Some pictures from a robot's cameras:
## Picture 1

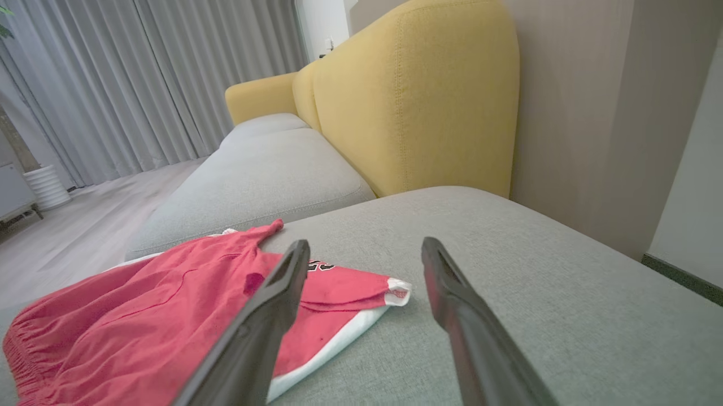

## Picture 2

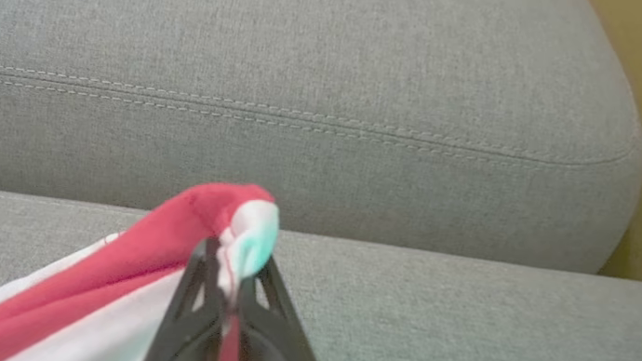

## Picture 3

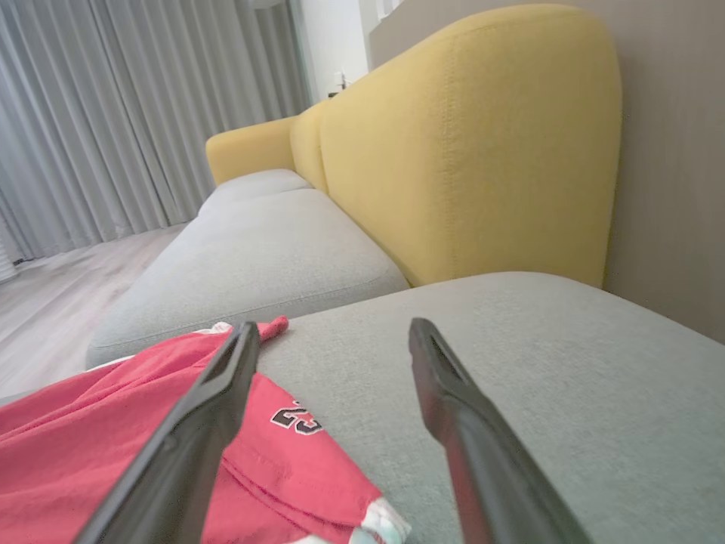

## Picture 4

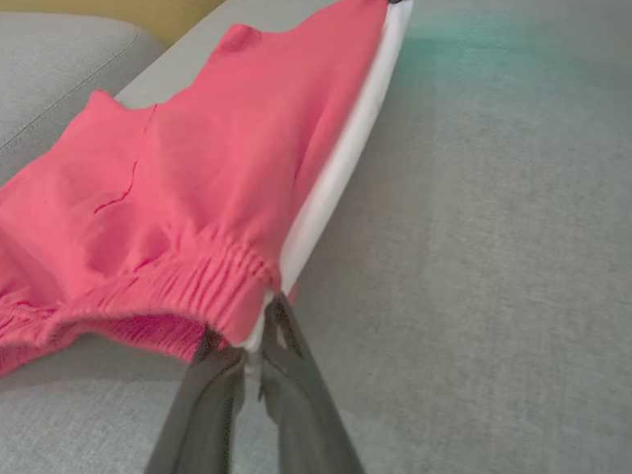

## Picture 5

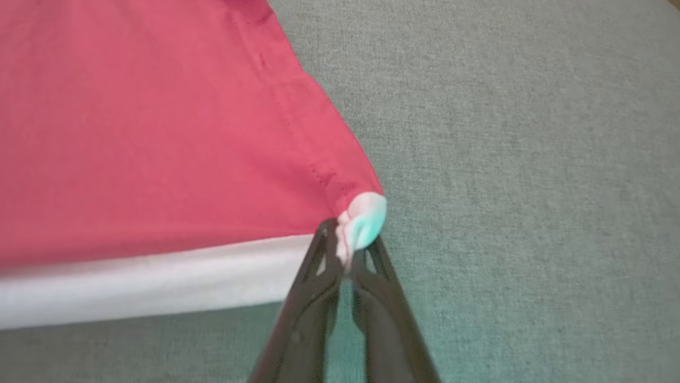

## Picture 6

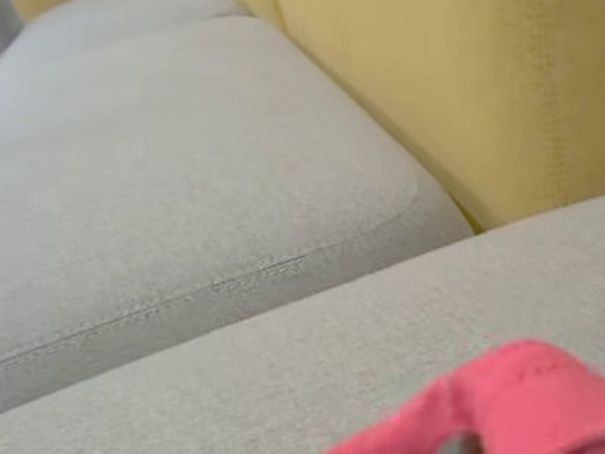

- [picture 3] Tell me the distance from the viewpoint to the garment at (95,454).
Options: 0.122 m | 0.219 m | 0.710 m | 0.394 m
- 0.219 m
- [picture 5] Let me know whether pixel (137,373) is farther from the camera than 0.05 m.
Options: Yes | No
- Yes
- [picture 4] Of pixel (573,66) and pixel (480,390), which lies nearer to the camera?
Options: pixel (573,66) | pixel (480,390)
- pixel (480,390)
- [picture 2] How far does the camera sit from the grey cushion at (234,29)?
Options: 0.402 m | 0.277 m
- 0.277 m
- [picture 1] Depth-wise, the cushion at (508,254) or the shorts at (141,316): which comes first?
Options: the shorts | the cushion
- the shorts
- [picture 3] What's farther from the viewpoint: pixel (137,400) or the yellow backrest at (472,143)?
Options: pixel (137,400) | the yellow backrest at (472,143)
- the yellow backrest at (472,143)
